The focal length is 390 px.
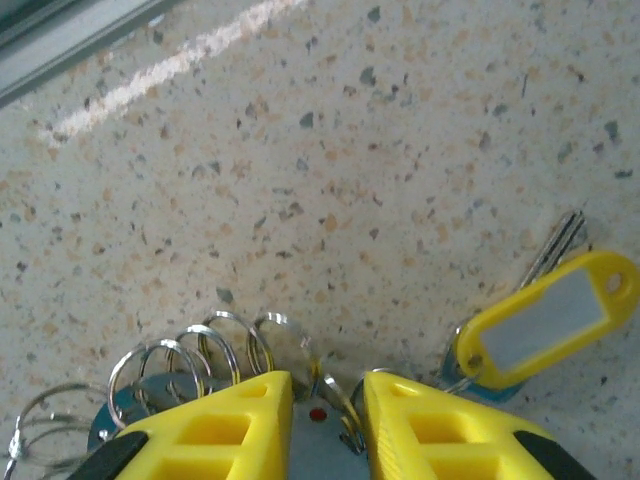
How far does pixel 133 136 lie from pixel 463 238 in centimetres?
8.2

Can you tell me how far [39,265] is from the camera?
0.099 meters

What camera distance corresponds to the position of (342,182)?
93mm

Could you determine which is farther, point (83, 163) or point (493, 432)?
point (83, 163)

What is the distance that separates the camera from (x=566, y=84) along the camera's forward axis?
8.7 centimetres

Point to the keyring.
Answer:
(312, 445)

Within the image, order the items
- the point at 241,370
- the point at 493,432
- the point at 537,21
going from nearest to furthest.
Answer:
the point at 493,432, the point at 537,21, the point at 241,370

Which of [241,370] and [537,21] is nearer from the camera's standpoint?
[537,21]

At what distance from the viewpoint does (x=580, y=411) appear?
0.106 meters

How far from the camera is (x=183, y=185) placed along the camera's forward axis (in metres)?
0.094

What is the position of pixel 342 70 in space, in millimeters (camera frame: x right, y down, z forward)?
(5, -39, 87)

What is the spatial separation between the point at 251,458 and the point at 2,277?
0.086 metres

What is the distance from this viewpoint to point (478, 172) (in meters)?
0.092

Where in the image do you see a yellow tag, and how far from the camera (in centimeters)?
[548,318], 10.0 centimeters

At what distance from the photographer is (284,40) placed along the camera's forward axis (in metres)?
0.086

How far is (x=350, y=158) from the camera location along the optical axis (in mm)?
92

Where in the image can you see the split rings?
[190, 353]

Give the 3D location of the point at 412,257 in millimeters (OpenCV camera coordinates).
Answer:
(22, 3, 97)

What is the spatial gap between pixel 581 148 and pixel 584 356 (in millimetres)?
54

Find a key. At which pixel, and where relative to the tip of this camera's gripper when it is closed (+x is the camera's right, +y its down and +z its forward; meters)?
(560, 240), offset (0.057, -0.035, 0.002)
